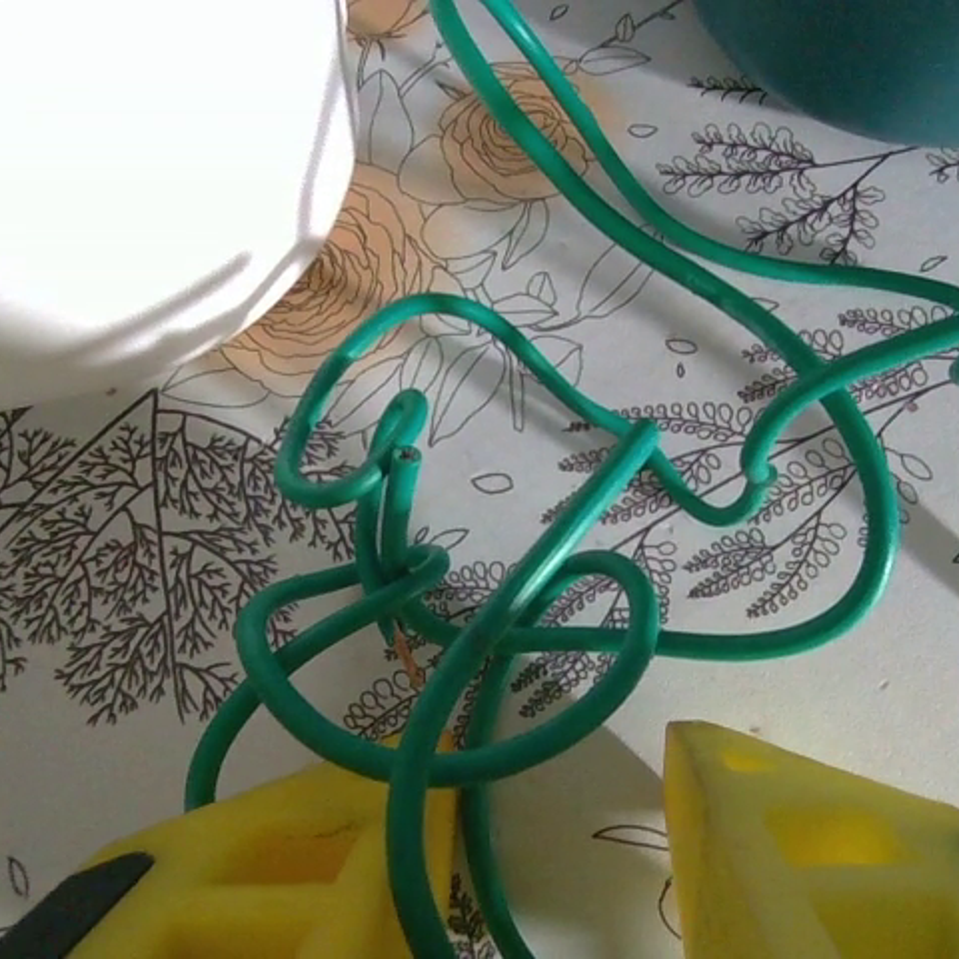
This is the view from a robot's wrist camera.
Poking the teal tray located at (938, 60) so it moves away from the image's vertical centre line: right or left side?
left
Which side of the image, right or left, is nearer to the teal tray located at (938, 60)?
right
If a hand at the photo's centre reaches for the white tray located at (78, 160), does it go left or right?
left
